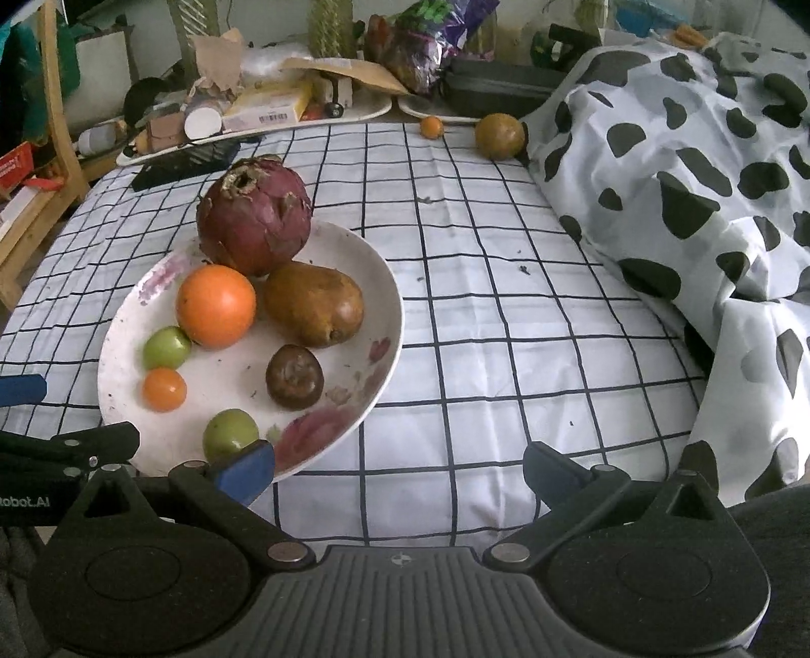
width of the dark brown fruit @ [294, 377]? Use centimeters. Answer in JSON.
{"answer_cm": 3}

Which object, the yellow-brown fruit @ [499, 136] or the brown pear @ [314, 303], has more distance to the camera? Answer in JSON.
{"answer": "yellow-brown fruit"}

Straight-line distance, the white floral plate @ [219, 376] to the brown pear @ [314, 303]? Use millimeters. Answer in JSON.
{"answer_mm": 79}

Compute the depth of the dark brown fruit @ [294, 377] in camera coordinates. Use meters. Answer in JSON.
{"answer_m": 0.19}

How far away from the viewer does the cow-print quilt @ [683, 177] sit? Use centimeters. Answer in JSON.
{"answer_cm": 24}

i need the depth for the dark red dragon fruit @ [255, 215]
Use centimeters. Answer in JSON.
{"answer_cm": 19}

